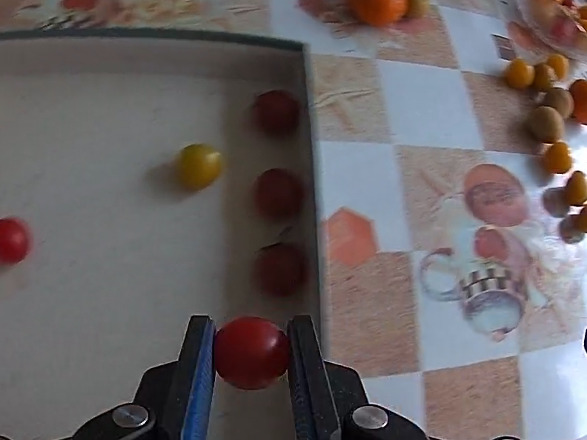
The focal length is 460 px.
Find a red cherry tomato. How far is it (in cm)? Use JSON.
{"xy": [252, 352], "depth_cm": 11.2}
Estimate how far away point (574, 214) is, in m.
0.258
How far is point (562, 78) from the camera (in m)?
0.290
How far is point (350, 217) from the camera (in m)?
0.238
